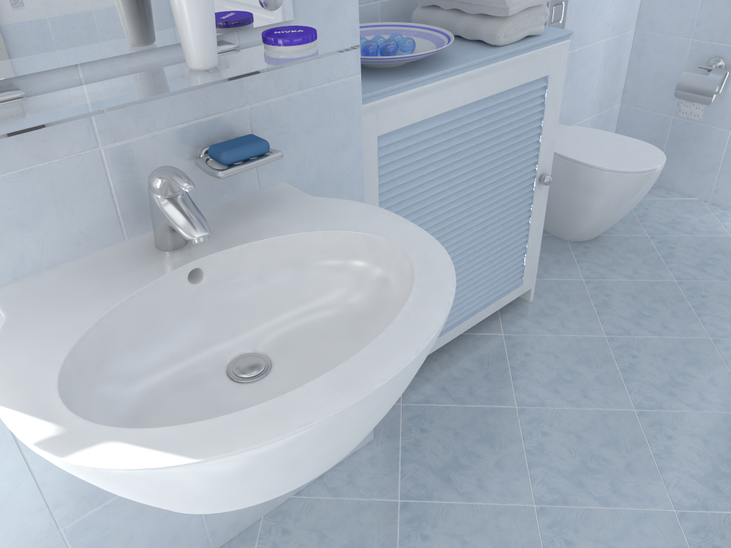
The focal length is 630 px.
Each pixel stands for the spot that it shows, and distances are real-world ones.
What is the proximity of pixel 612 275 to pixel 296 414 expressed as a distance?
1.97m

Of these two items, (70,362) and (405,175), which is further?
(405,175)

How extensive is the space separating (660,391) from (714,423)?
6.4 inches

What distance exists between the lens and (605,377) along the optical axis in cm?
192

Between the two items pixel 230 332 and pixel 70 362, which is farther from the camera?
pixel 230 332

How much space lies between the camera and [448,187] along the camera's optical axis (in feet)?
5.50

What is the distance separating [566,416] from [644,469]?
0.80ft

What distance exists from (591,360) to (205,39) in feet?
5.20

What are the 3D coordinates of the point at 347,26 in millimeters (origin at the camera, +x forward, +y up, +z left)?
(1131, 443, 33)

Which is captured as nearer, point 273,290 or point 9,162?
point 9,162

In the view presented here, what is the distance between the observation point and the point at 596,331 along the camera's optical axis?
6.91 ft

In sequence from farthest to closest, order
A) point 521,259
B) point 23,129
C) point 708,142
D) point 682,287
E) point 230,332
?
point 708,142 → point 682,287 → point 521,259 → point 230,332 → point 23,129

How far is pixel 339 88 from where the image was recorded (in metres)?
1.18

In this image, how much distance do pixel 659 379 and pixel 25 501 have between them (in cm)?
169

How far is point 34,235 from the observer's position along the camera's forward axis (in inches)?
35.9

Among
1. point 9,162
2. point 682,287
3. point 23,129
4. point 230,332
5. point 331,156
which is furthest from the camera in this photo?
point 682,287

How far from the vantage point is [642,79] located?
2.85 m

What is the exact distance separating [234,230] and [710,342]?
1.69 meters

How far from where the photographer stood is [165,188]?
35.3 inches

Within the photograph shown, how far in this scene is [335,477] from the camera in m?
1.64

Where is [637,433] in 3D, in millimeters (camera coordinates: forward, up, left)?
(1735, -437, -747)

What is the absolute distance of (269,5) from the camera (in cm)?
100

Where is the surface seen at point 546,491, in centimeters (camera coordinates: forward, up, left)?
(159, -55, -45)
